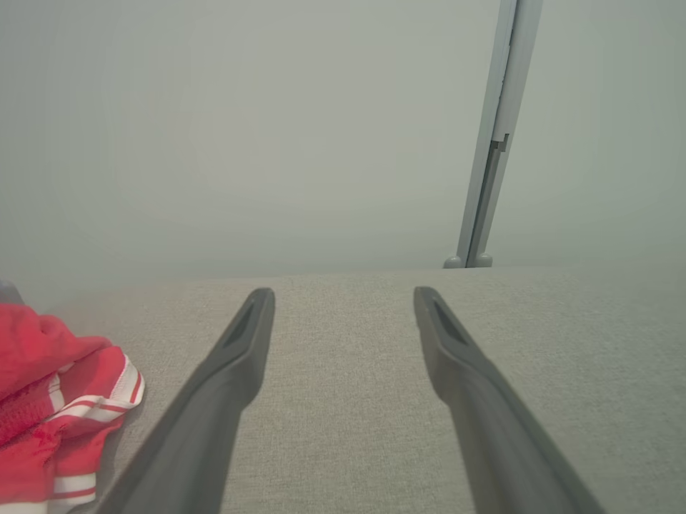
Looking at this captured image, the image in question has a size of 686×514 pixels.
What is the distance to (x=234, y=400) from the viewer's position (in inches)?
2.94

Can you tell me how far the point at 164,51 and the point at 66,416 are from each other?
56.6cm

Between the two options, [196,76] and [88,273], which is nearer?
[196,76]

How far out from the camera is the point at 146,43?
556 mm

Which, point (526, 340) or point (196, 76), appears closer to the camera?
point (526, 340)

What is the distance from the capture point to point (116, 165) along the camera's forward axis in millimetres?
631

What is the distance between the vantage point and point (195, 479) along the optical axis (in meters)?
0.06

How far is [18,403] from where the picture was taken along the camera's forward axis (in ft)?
0.66

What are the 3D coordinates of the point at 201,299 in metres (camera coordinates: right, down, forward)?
(-0.168, 0.051, 0.421)

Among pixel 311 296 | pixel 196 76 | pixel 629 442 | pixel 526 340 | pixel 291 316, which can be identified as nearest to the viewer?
pixel 629 442

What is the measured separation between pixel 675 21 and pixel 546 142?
29.5cm

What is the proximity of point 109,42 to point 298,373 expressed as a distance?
598mm

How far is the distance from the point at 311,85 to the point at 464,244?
1.497 feet

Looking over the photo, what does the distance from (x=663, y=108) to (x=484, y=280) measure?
1.963 feet

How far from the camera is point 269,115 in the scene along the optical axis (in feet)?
2.05

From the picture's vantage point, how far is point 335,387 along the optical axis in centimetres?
28.3

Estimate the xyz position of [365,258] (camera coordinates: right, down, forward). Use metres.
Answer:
(0.051, 0.003, 0.770)

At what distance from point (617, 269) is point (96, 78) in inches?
33.56

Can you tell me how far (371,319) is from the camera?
14.46 inches

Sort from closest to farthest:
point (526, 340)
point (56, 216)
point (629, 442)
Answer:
point (629, 442) < point (526, 340) < point (56, 216)

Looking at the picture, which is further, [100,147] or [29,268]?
[29,268]

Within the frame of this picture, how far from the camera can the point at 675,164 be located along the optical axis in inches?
28.59

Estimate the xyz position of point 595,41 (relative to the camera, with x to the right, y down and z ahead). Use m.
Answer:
(0.453, -0.389, 0.614)
